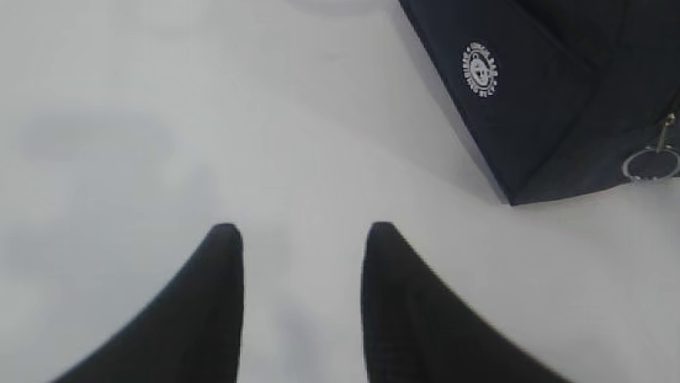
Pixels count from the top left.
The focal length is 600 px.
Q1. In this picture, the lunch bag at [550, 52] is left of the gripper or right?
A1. right

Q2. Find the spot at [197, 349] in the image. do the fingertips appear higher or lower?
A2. higher

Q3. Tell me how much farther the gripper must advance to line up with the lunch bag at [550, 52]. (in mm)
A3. 220

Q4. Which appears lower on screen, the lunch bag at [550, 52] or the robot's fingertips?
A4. the robot's fingertips

